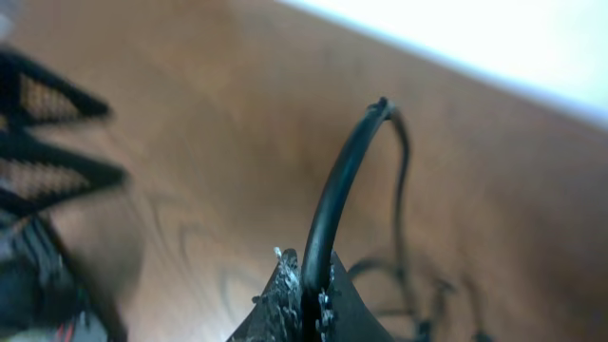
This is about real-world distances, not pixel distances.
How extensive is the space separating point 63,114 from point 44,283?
0.382m

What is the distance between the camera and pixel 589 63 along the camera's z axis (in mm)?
453

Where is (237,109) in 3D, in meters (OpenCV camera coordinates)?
(-0.132, -0.125, 0.643)

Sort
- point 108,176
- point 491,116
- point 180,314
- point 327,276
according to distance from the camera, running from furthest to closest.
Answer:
1. point 491,116
2. point 180,314
3. point 108,176
4. point 327,276

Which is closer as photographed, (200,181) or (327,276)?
(327,276)

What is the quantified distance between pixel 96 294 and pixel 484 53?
30.77 inches

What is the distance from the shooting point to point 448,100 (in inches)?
22.54

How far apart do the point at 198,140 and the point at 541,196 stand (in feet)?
1.973

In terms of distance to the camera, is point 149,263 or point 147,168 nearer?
point 149,263

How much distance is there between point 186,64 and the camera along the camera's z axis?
74.3 centimetres

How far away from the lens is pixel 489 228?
45.1cm

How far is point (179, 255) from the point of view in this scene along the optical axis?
1.666 ft

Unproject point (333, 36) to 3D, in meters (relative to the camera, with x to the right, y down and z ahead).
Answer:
(0.075, -0.306, 0.706)

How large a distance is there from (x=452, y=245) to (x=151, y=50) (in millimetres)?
813

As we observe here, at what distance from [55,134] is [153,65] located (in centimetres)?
27.2

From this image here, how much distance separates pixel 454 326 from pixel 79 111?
484 millimetres

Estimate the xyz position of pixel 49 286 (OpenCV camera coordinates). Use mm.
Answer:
(-394, 183, 478)

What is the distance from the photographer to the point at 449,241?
0.451 meters

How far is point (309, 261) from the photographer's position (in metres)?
0.084

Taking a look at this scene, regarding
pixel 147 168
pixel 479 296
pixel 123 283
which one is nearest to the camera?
pixel 479 296

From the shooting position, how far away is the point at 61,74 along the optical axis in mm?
804

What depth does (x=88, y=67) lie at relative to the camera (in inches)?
31.49

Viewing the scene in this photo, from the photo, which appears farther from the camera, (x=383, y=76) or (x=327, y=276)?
(x=383, y=76)
